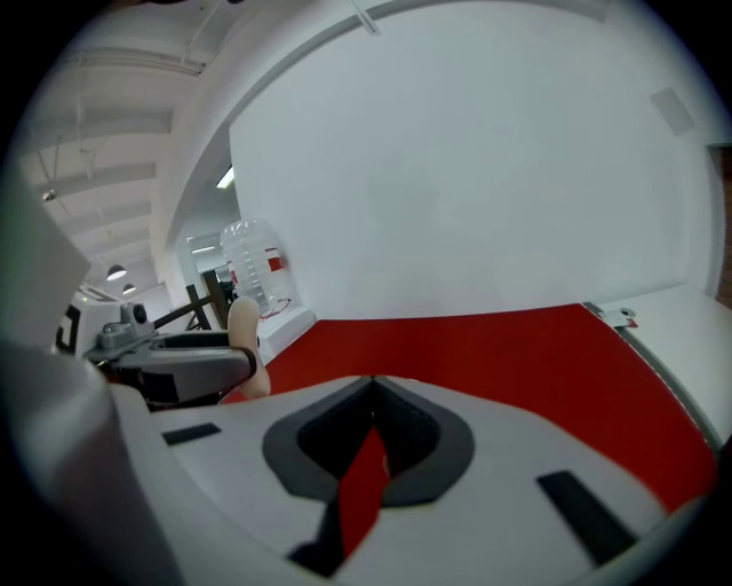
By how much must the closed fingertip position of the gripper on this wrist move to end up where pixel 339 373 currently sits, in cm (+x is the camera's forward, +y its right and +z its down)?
(36.0, -7.7, 18.5)

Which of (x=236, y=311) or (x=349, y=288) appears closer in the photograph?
(x=236, y=311)

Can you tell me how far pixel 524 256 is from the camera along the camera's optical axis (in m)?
0.446

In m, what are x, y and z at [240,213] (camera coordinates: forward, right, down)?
(0.834, -0.752, -0.456)

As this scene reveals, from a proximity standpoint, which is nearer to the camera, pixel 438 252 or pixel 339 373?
pixel 339 373

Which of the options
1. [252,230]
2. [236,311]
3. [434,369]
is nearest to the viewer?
[236,311]

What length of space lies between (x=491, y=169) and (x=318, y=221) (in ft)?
2.123

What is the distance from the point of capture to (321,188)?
61.5 centimetres

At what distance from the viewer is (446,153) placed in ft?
1.419

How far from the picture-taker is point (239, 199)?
2.646 feet

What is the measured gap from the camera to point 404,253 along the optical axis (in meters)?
0.593

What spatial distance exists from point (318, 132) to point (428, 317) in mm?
862

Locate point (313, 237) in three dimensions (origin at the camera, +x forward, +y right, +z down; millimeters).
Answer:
(701, -232, -228)

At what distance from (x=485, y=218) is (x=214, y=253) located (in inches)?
184.54

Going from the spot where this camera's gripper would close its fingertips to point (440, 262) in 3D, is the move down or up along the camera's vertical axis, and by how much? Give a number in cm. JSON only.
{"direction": "up", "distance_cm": 14.9}

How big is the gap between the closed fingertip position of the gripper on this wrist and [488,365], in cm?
40.9

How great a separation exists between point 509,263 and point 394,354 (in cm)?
47.7

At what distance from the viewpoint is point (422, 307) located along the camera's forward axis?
0.635 metres

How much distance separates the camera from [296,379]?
1.554 ft

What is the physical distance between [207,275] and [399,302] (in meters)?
1.940

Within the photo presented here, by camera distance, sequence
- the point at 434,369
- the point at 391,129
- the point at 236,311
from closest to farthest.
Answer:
the point at 236,311 → the point at 434,369 → the point at 391,129

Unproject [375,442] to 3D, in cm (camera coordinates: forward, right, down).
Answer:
(26.3, 1.4, 28.3)

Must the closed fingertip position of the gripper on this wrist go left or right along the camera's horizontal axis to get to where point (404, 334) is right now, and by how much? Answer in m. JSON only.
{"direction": "right", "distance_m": 0.130}

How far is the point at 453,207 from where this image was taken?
0.485 meters

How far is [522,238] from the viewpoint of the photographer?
1.418 feet

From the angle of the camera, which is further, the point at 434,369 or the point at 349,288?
the point at 349,288

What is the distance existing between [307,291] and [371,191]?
0.535 m
